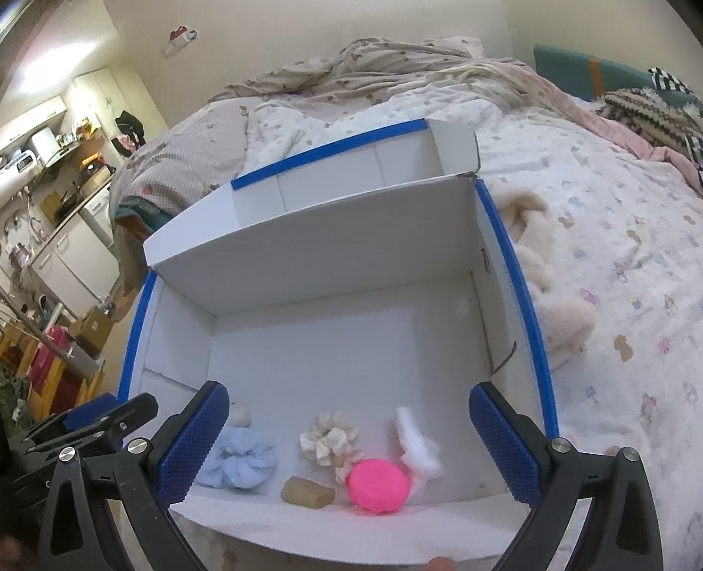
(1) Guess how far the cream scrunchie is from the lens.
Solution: 0.213 m
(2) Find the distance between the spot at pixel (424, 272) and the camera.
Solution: 0.279 m
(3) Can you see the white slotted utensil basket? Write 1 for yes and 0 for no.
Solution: 0
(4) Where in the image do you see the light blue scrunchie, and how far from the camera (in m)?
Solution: (238, 461), 0.214 m
